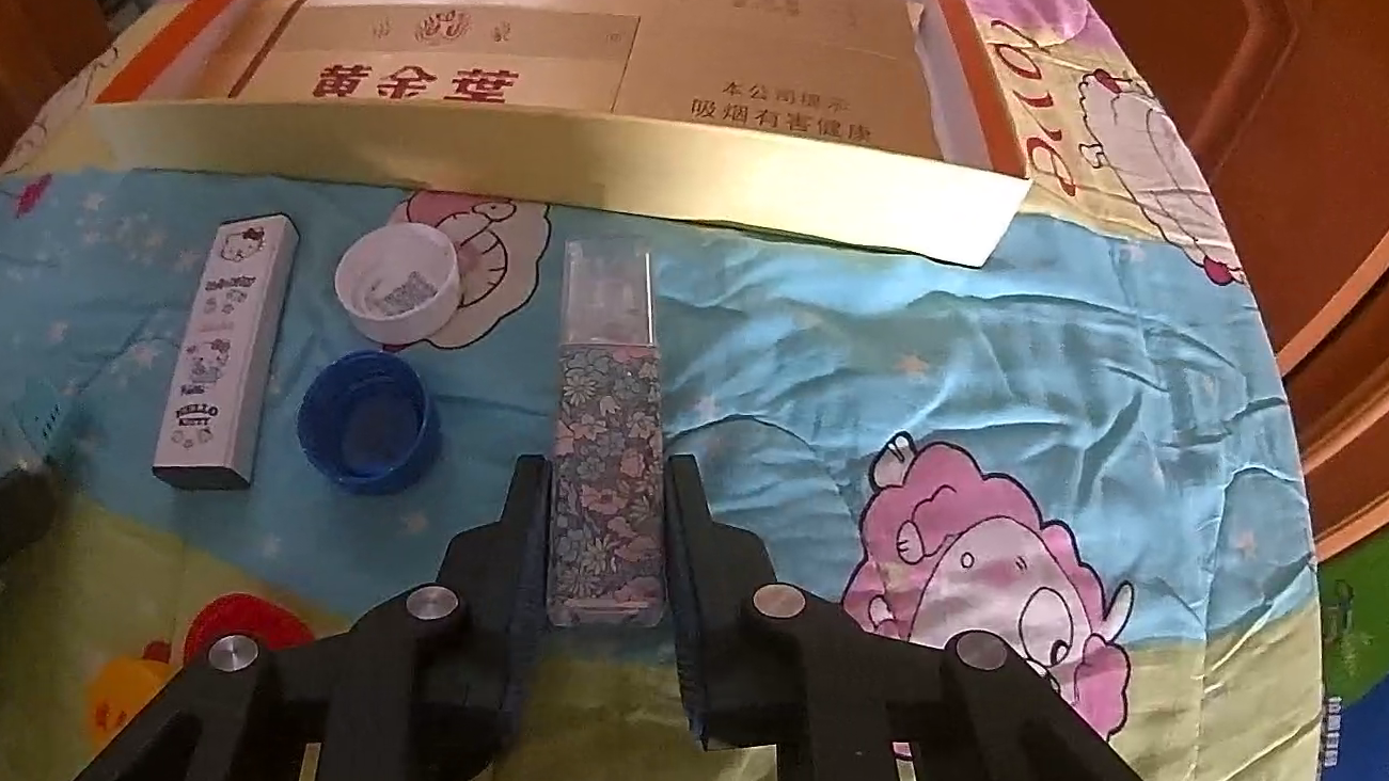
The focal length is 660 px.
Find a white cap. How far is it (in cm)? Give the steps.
Pixel: (395, 280)
Edge pixels: (349, 316), (455, 248)
Size in the image = sqrt((455 - 349)^2 + (316 - 248)^2) = 126 px
Actual size: about 3.1 cm
Distance = focal length * actual size / size in the image = 660 * 3.1 / 126 = 16.2 cm
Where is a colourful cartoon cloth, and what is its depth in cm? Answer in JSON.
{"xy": [1047, 448], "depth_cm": 12.8}
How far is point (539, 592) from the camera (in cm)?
9.5
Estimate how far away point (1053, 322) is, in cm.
14.8
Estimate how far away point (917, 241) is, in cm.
15.6
